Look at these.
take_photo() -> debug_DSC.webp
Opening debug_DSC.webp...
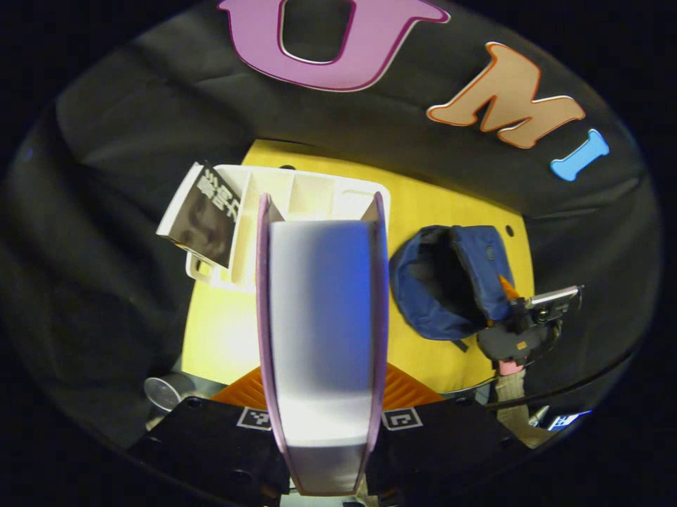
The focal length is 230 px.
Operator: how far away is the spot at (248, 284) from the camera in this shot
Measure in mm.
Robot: Approximately 468 mm.
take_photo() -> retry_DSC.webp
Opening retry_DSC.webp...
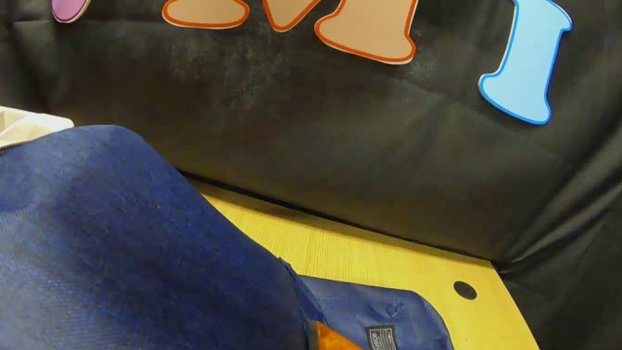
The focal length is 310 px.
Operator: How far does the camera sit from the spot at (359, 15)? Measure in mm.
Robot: I'd say 348 mm.
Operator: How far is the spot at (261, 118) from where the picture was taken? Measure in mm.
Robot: About 425 mm.
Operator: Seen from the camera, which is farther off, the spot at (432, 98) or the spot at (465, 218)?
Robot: The spot at (465, 218) is farther.
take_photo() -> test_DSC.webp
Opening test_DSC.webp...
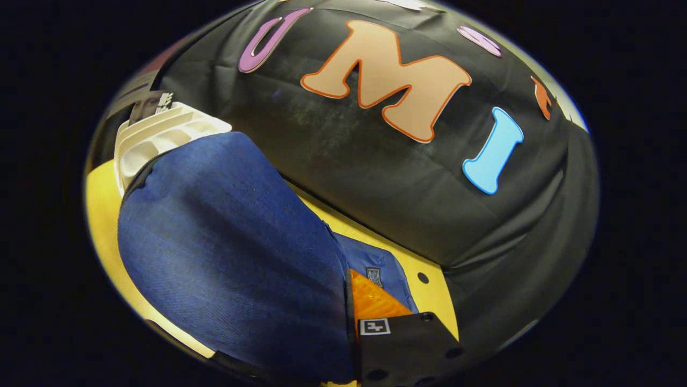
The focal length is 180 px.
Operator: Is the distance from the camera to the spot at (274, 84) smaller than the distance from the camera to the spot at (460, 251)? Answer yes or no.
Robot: yes
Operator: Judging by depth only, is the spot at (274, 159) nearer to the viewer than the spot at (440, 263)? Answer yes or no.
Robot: yes
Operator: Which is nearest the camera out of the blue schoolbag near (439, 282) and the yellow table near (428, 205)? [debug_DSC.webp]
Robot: The blue schoolbag, by the look of it.
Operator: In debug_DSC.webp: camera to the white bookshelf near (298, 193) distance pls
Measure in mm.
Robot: Estimated at 438 mm.
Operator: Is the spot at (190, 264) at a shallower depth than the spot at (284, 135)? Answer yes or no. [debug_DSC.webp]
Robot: yes
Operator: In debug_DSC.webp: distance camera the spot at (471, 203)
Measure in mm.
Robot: 687 mm, roughly.
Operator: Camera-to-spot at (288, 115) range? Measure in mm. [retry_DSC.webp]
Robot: Approximately 421 mm.
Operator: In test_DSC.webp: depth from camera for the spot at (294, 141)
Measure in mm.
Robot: Roughly 415 mm.
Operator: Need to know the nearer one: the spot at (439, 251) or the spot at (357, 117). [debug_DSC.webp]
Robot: That would be the spot at (357, 117).
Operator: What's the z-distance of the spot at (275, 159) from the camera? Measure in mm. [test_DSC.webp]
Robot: About 450 mm from the camera.
